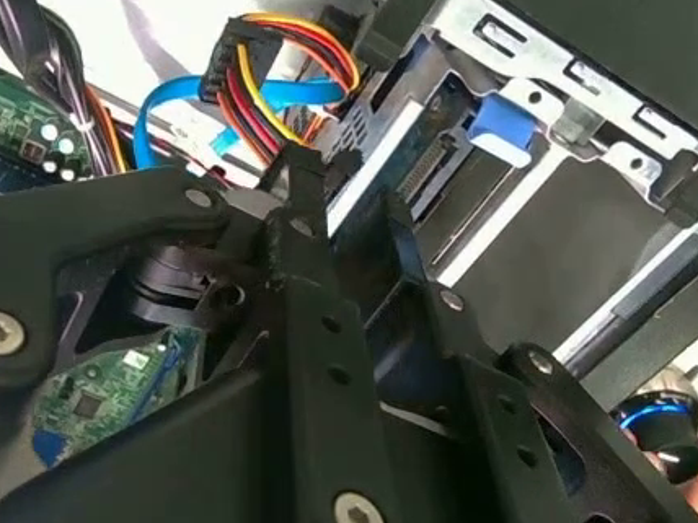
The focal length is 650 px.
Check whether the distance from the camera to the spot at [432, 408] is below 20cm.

Yes.

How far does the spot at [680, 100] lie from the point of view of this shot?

15.4cm.

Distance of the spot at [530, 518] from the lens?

7.6cm.

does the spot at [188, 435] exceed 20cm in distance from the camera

No.

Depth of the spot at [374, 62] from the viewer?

14.6cm.

